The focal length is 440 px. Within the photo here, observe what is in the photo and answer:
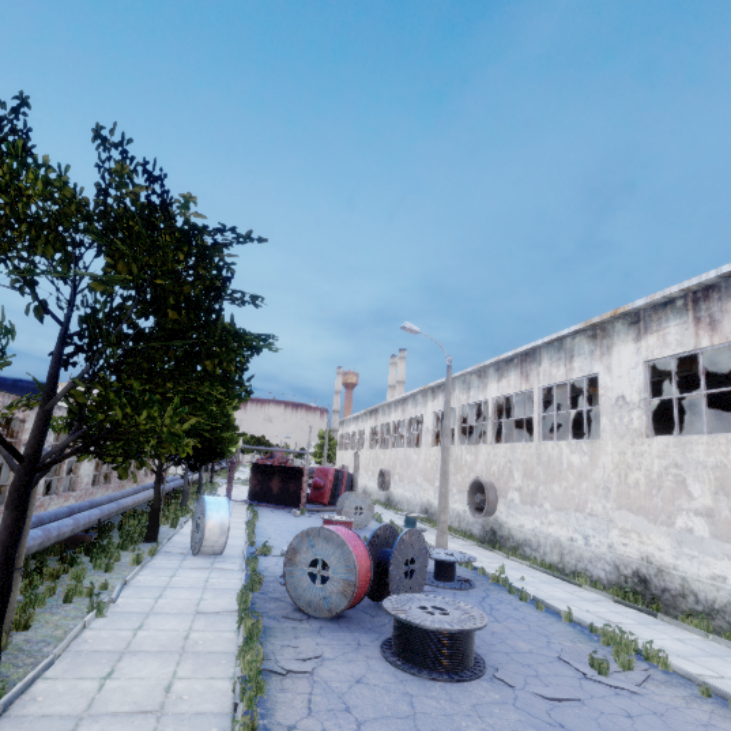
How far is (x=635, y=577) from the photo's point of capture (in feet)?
48.3

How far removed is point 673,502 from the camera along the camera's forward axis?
13.9 m

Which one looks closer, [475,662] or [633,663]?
[475,662]

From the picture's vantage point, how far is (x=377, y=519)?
28.4 meters

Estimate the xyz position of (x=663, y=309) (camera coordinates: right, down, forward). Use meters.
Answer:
(9.90, -1.80, 15.33)

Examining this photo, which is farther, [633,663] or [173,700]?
[633,663]

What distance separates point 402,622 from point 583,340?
14.5 metres

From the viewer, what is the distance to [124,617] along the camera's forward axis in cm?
888

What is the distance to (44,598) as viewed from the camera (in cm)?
891

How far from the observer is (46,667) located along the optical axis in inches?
255

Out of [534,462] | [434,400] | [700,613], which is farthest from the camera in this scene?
[434,400]

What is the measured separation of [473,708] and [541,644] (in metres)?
3.95

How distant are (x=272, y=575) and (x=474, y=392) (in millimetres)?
17404

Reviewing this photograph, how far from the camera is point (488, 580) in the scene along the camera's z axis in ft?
51.2

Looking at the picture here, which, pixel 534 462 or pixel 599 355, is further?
pixel 534 462

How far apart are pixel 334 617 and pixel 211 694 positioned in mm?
3915

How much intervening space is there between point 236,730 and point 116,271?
6.32 m

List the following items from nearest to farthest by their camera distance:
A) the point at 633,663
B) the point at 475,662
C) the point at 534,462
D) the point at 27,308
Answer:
the point at 27,308
the point at 475,662
the point at 633,663
the point at 534,462

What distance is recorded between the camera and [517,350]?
73.7 feet

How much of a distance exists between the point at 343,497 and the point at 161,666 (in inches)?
735

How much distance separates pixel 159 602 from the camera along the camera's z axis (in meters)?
9.99

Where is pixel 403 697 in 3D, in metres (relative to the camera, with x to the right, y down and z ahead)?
(0.61, 5.46, 6.96)

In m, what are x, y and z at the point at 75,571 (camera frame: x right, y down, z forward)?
(-7.68, 5.46, 10.82)
